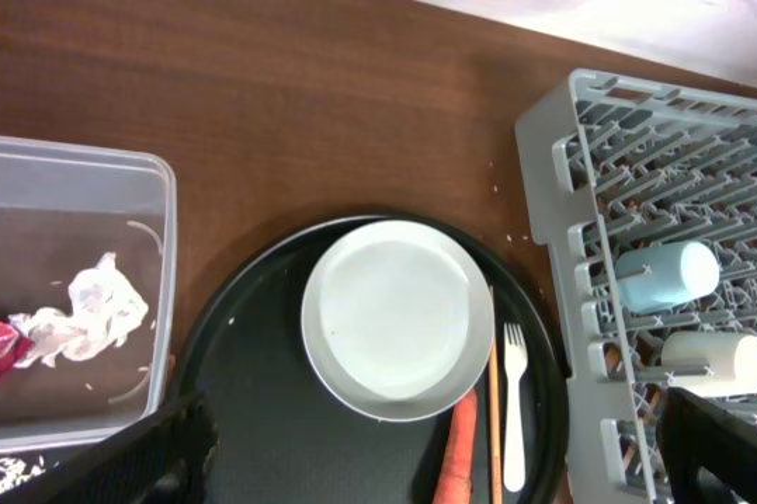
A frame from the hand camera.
To reach the chopstick, the hand has to go right.
The Euclidean distance from the gripper fingertips to the red wrapper is three hundred eighty millimetres.
Looking down the gripper's axis, the fingertips are behind the chopstick by two hundred ninety-six millimetres.
